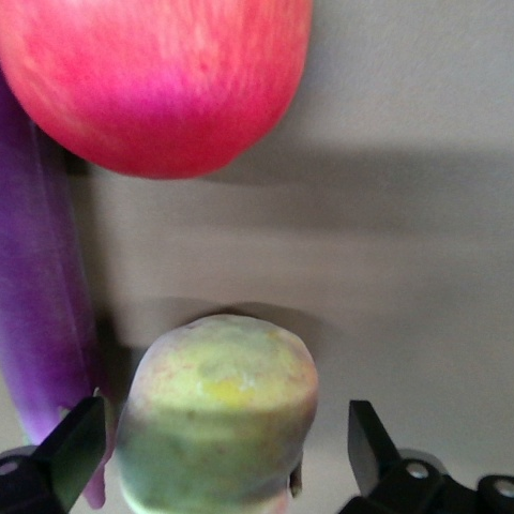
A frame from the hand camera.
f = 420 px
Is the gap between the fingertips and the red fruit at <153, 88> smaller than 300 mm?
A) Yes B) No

A

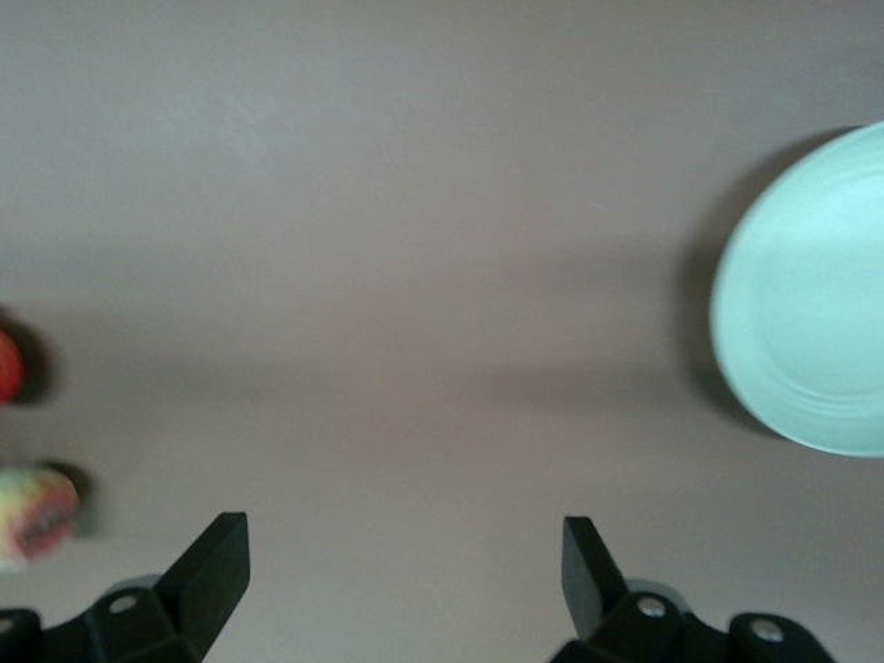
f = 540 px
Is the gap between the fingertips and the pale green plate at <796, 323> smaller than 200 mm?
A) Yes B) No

B

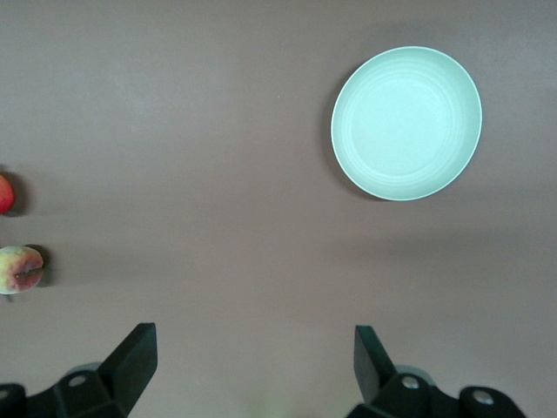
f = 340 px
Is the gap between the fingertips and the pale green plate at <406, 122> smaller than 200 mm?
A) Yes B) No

B

